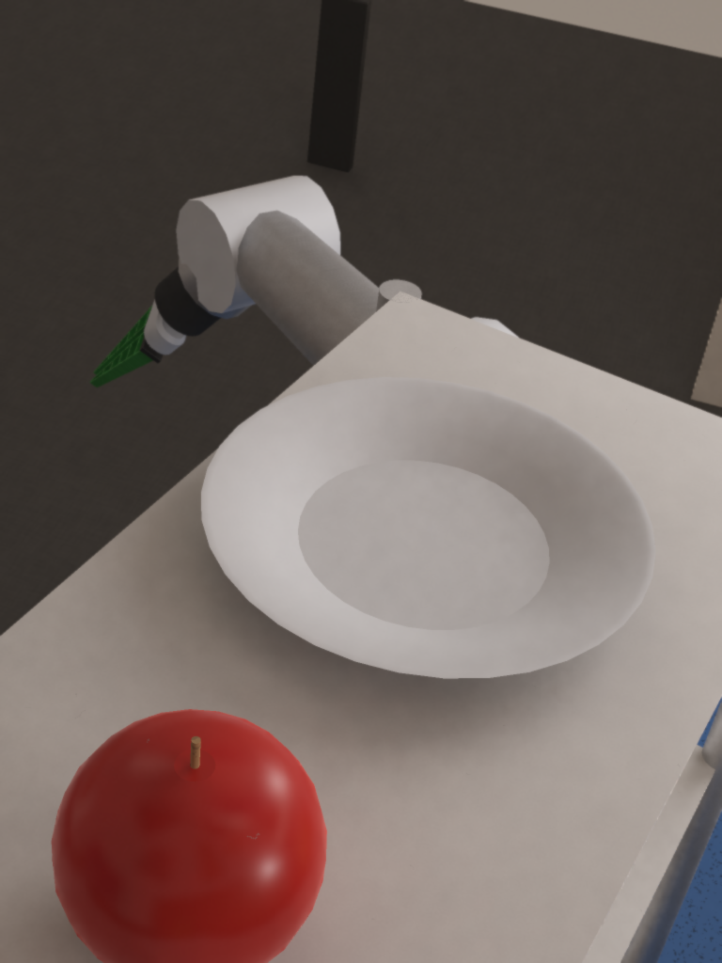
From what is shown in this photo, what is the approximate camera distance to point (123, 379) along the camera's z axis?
3.068 metres

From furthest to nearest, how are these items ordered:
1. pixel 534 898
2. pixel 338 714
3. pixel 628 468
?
pixel 628 468 → pixel 338 714 → pixel 534 898

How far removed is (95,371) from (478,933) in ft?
3.709

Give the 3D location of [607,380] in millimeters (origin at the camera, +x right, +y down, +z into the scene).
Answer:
(115, -47, 664)

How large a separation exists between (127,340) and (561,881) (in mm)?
1085

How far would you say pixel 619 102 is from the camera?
4487 millimetres

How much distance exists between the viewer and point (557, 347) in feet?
10.990

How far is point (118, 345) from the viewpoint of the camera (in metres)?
1.465

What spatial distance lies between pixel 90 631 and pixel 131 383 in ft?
8.529

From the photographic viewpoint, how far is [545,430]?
0.599 m

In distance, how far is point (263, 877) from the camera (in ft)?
1.205

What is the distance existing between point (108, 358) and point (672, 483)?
95.5 centimetres

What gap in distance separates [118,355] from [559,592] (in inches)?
38.46

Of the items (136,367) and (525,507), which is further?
(136,367)

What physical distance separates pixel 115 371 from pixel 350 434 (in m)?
0.884

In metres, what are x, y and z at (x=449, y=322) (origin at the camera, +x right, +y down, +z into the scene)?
(0.043, -0.077, 0.689)

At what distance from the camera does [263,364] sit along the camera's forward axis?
316.8cm

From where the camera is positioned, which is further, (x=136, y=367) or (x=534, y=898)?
(x=136, y=367)

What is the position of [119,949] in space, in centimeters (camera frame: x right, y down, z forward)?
(-6.3, 12.1, 36.8)

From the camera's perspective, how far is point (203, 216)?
127.4 centimetres

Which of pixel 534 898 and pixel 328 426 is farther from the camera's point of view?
pixel 328 426

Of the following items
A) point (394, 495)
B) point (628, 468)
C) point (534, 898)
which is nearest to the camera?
point (534, 898)

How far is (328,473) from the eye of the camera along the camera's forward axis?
0.581 meters
